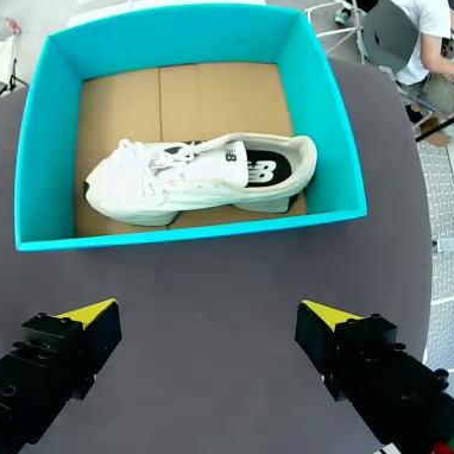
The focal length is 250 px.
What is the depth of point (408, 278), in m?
0.361
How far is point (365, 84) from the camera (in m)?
0.402
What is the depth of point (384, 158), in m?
0.384
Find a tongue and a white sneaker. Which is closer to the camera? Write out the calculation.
Tongue: pixel (225, 164), depth ≈ 25.8 cm
White sneaker: pixel (259, 180), depth ≈ 31.4 cm
Compare the depths: 25.8 < 31.4
Closer to the camera: tongue
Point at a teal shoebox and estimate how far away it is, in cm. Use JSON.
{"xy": [181, 35], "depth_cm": 30.1}
